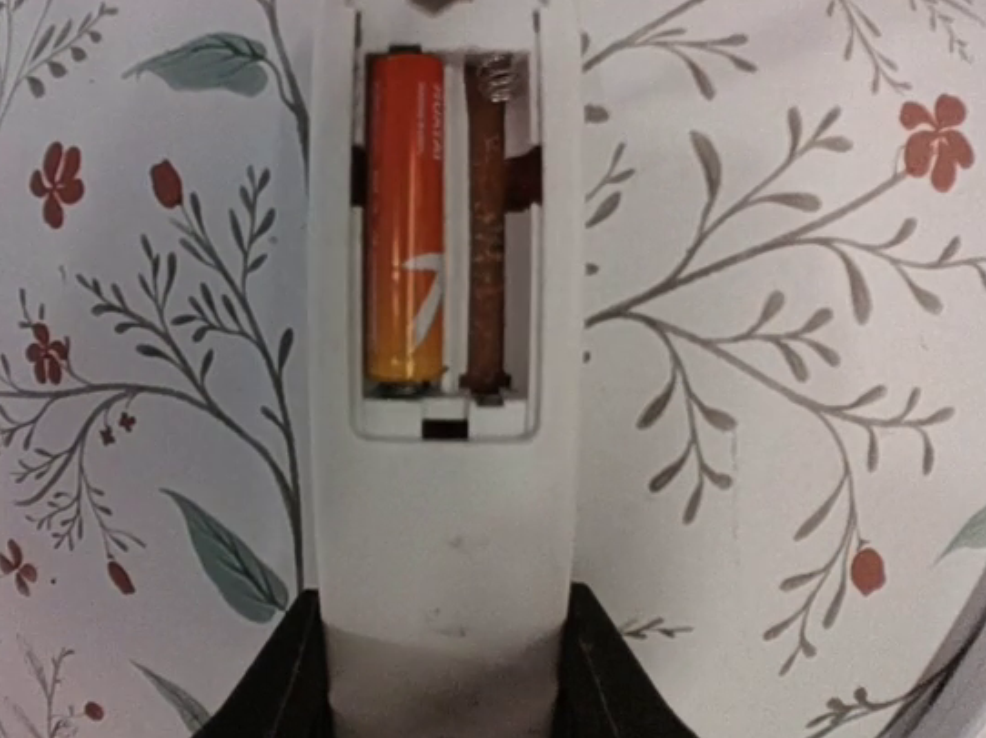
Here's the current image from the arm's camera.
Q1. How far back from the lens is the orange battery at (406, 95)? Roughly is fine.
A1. Somewhere near 3 inches.

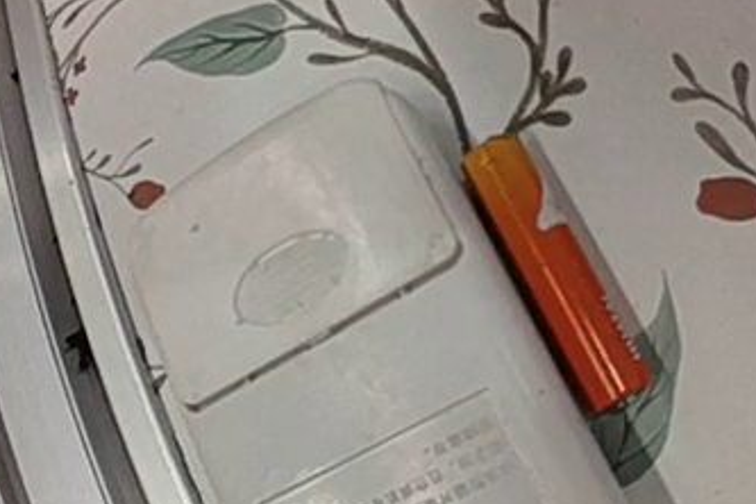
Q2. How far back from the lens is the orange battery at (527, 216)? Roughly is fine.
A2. Somewhere near 4 inches.

